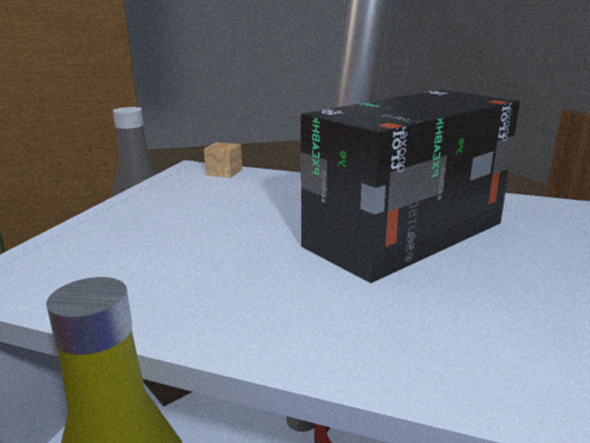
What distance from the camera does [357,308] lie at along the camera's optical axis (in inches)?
11.81

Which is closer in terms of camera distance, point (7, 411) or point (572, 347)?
point (572, 347)

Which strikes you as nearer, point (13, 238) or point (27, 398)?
point (27, 398)

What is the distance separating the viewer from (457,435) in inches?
8.42

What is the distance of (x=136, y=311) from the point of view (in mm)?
300

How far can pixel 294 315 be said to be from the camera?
0.294 metres

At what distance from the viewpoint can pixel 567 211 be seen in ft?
1.420

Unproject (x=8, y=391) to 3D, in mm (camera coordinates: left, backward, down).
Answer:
(205, -372, 122)

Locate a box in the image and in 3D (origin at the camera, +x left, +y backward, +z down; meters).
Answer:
(402, 177), at (-0.065, -0.313, -0.026)

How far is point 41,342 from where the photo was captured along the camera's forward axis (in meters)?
0.286

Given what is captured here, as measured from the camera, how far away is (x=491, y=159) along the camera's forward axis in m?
0.371

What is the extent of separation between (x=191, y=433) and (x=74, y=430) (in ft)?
0.738

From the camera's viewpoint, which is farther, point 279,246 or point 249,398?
point 279,246

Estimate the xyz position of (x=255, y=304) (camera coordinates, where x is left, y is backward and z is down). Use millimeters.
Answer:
(23, -305, 49)

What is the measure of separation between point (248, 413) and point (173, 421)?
6.3 cm

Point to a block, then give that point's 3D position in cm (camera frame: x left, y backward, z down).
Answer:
(223,160), at (7.1, -51.9, -6.1)

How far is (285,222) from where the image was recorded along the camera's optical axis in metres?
0.417

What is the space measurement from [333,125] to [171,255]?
146mm

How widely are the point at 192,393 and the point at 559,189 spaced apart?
24.78 inches
